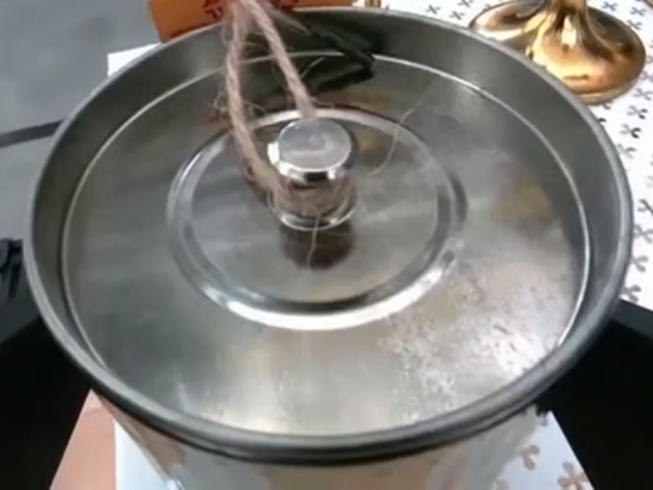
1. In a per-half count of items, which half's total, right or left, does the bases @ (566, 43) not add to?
Left.
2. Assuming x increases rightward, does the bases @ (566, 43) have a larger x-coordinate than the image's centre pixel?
Yes.
